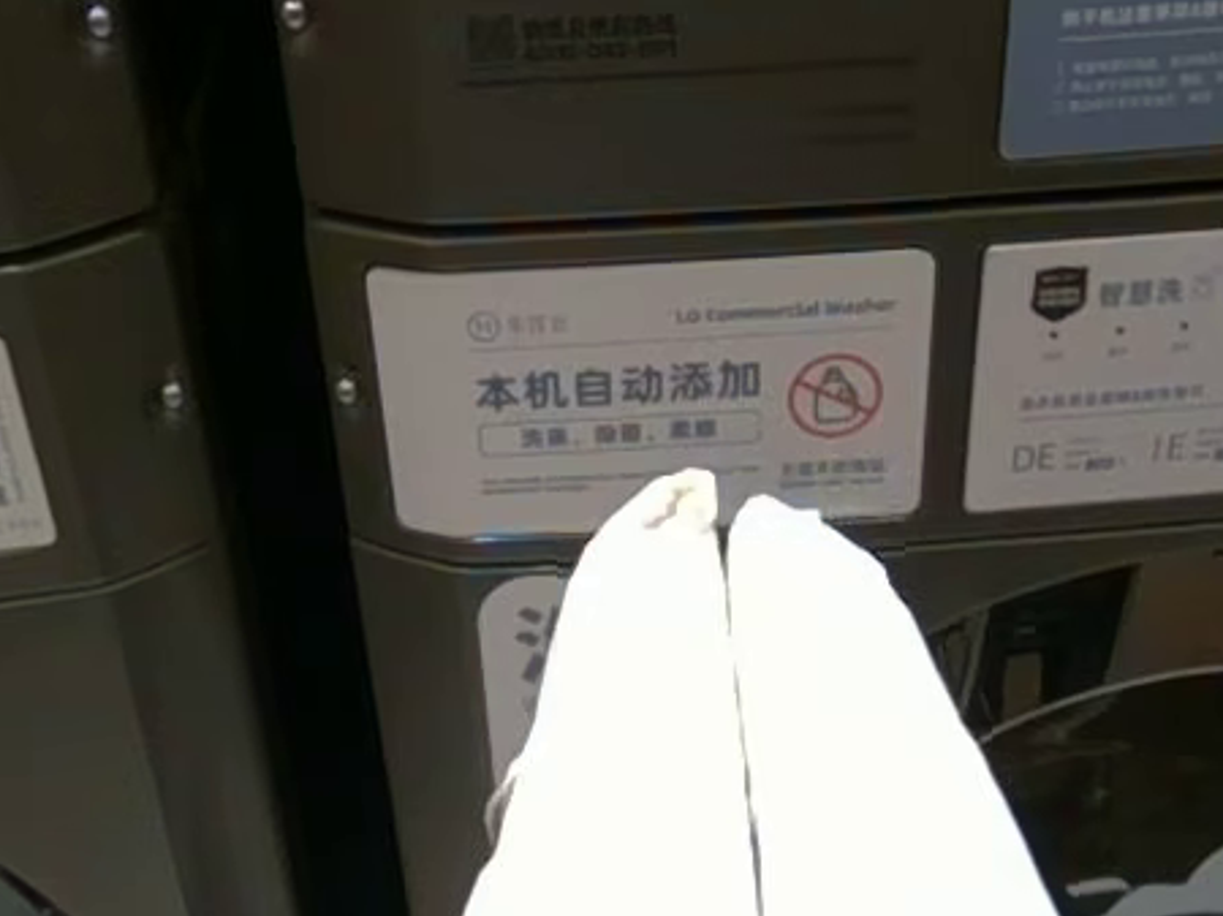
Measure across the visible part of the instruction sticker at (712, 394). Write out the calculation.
Real size: about 19.0 cm
Opposite edges: (385, 407), (926, 386)
Size in pixels = sqrt((926 - 385)^2 + (407 - 386)^2) = 541 px
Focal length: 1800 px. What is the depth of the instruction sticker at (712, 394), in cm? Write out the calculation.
Distance from the camera = focal length * real size / size in pixels = 1800 * 19.0 / 541 = 63.2 cm
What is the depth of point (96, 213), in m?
0.599
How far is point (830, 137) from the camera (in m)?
0.569
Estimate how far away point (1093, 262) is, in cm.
59.9
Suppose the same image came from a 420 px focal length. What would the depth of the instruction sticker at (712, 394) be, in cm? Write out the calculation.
Distance from the camera = focal length * real size / size in pixels = 420 * 19.0 / 541 = 14.8 cm
